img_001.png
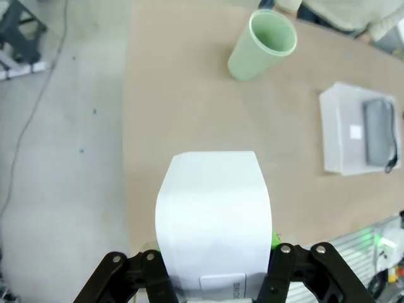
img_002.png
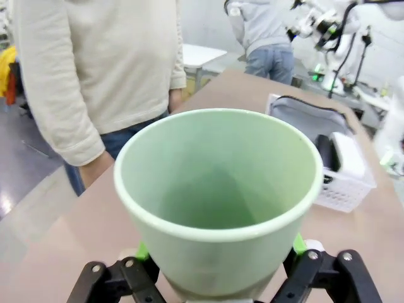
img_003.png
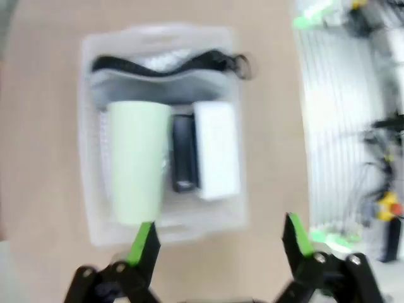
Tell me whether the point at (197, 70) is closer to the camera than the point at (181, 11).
yes
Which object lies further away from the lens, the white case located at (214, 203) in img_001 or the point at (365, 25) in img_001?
point at (365, 25) in img_001
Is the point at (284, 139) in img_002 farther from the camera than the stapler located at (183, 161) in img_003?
no
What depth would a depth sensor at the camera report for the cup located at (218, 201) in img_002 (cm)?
14.2
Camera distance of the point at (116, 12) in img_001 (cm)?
119.9
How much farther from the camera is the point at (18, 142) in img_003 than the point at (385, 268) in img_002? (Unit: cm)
6.5
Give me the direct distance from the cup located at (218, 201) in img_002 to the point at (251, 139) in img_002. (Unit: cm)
4.7
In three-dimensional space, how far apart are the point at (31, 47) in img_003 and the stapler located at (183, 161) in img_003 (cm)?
36.3
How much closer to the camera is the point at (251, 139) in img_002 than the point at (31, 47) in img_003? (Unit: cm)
19.2
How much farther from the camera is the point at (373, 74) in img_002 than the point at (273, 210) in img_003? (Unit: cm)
213.5
